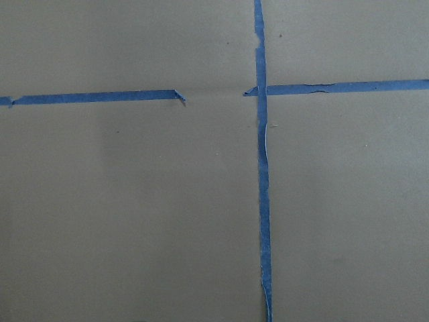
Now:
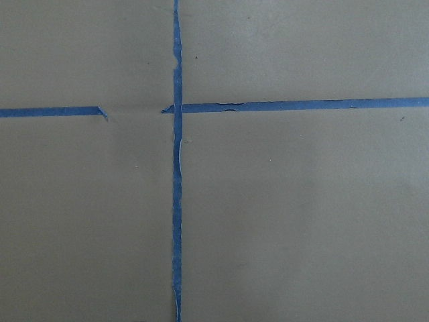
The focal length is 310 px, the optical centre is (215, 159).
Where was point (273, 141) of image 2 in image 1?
[369, 124]
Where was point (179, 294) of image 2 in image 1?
[269, 293]
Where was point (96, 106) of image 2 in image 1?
[173, 90]
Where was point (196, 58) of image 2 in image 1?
[280, 36]
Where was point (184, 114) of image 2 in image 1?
[268, 96]
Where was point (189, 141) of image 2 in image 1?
[275, 126]
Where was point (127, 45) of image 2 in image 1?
[205, 24]
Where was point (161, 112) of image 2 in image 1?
[243, 95]
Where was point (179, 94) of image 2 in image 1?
[262, 75]
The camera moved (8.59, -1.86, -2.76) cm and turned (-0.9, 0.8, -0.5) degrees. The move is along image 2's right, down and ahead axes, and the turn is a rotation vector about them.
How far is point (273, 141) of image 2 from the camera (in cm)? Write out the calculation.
Same point in image 1: (369, 124)
Lens distortion: small
Without the rotation = (369, 124) rotated by (0.9, -0.8, 0.5) degrees = (364, 121)
Disparity in x = 364 - 273 = 91 px
Pixels from centre = 364 - 215 = 149 px
Depth = (focal length * move right - pixels from centre * move ahead) / disparity = (310 * 8.59 - 149 * (-2.76)) / 91 = (2662.9 - (-411.24)) / 91 = 3074.14 / 91 = 33.8 cm
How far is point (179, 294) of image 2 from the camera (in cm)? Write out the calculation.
Same point in image 1: (269, 293)
Lens distortion: small
Without the rotation = (269, 293) rotated by (0.9, -0.8, 0.5) degrees = (263, 287)
Disparity in x = 263 - 179 = 84 px
Pixels from centre = 263 - 215 = 48 px
Depth = (focal length * move right - pixels from centre * move ahead) / disparity = (310 * 8.59 - 48 * (-2.76)) / 84 = (2662.9 - (-132.48)) / 84 = 2795.38 / 84 = 33.3 cm
